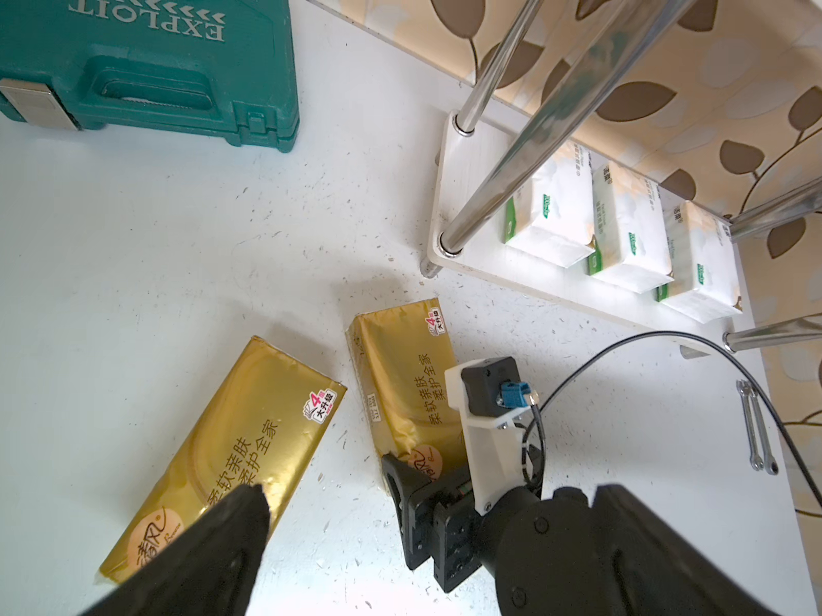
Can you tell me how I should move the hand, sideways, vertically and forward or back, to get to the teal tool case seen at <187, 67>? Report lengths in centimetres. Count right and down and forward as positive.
-22.8, -13.1, 32.0
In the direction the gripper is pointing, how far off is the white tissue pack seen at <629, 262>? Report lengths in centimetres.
30.6
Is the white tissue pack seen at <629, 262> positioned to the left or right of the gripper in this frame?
right
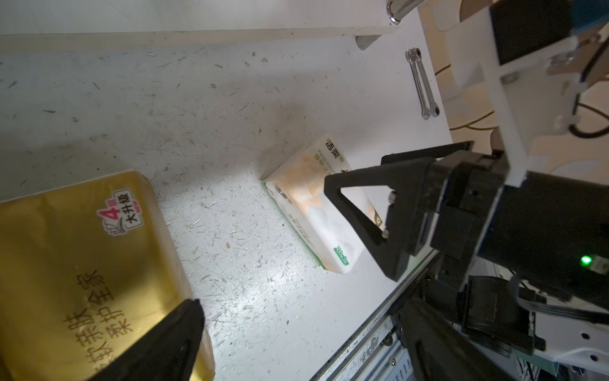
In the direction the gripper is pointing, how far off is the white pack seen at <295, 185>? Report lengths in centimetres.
14.4
